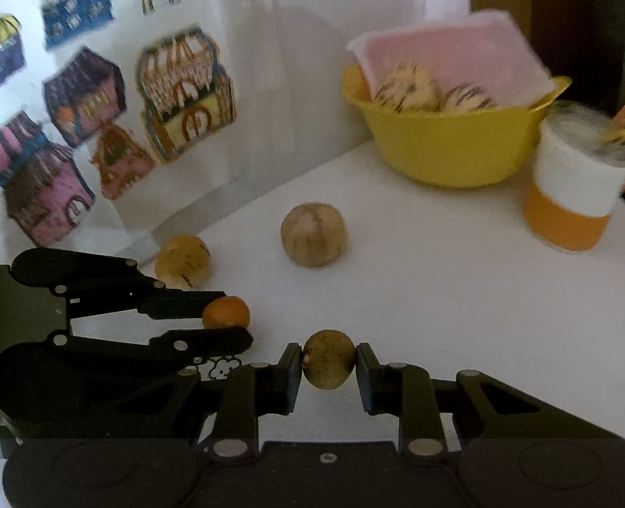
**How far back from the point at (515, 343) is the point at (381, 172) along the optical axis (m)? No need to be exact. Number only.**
0.15

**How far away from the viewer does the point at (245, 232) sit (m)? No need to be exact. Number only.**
0.30

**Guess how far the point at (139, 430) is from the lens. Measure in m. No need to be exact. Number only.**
0.05

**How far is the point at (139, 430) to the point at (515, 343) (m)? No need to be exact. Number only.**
0.21

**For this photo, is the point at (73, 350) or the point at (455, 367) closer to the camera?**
point at (73, 350)

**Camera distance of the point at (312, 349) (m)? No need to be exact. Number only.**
0.14

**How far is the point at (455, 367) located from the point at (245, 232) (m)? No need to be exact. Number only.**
0.21

